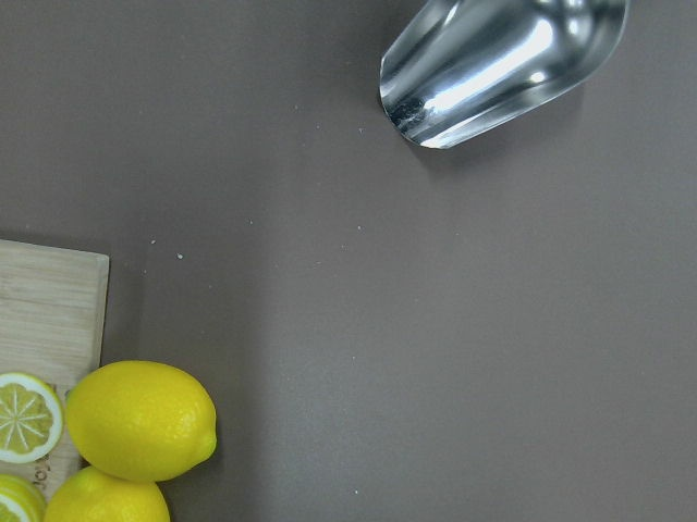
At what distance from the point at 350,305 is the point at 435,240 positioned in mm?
70

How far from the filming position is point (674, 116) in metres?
0.331

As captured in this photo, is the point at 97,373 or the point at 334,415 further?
the point at 334,415

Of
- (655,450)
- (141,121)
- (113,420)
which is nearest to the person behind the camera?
(113,420)

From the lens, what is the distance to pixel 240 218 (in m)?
0.329

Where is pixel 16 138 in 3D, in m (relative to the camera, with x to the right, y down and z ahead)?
(-0.213, -0.078, 0.322)

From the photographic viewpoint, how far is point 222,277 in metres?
0.331

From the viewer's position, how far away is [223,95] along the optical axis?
1.059 ft

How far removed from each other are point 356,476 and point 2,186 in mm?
301

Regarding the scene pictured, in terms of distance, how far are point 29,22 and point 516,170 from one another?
32.6 cm

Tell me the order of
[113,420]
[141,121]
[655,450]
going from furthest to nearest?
[655,450] → [141,121] → [113,420]

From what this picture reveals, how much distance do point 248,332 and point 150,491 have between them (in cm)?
11.1

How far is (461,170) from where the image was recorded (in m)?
0.330

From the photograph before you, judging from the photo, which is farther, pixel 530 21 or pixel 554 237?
pixel 554 237

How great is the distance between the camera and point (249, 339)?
334 millimetres

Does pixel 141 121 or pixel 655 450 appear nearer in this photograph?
pixel 141 121

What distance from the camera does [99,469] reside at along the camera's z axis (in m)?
0.292

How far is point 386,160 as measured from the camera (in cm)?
32.8

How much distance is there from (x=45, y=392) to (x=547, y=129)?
1.187ft

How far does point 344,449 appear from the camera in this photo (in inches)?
13.41

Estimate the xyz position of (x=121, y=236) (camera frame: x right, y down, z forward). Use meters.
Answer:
(-0.149, -0.015, 0.327)

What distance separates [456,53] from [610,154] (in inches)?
4.88

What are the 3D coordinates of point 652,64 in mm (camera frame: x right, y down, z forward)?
(198, -128, 328)
